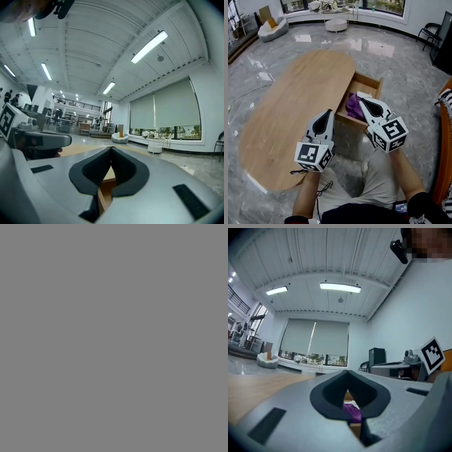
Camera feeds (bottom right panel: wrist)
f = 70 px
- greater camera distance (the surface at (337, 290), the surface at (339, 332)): the surface at (339, 332)
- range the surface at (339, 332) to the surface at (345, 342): 0.57m
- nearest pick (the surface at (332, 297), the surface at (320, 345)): the surface at (332, 297)
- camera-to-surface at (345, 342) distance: 3.15m
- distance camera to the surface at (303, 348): 2.98m
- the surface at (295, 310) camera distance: 3.14m
